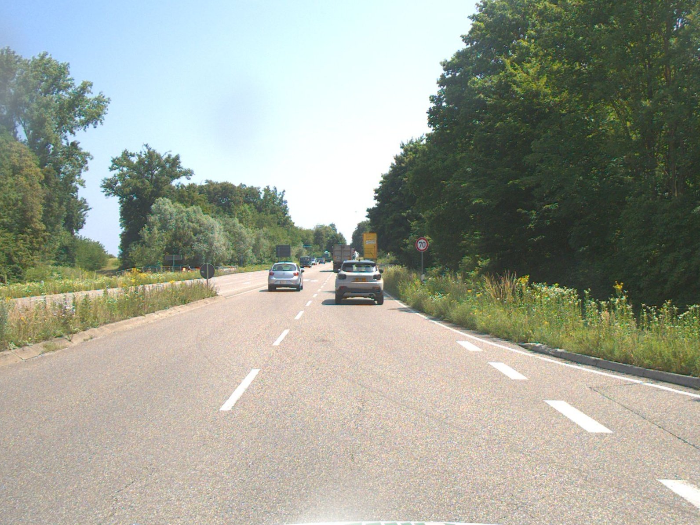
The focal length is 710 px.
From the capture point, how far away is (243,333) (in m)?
15.3

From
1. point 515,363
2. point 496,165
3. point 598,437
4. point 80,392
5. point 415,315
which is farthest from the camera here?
point 496,165

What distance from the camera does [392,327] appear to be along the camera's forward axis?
669 inches

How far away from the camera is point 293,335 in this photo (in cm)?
1501

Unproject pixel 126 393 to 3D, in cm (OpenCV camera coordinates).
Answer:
(-258, 144, 823)

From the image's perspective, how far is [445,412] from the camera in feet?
24.6

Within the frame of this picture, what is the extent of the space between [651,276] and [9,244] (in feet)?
198

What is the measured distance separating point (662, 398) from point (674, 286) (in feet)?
38.4

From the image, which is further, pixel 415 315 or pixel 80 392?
pixel 415 315

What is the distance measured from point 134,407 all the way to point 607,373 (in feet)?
21.5

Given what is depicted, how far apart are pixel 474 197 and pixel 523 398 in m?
20.6

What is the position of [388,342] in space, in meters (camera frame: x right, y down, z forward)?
(0.75, 1.49, 13.92)

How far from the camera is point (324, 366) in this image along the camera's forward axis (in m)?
10.7

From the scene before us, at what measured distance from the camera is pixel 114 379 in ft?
30.2

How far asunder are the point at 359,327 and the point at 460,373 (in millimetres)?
6814

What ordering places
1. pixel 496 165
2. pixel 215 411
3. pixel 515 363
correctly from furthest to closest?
1. pixel 496 165
2. pixel 515 363
3. pixel 215 411

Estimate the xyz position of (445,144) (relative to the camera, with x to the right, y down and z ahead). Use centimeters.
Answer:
(526, -617, 3895)

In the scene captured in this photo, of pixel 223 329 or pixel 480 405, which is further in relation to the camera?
pixel 223 329

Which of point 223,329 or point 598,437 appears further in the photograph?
point 223,329

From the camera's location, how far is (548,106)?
2515 cm

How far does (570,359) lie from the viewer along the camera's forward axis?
1145 cm

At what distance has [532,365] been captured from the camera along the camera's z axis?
36.1ft

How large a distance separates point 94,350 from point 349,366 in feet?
15.1
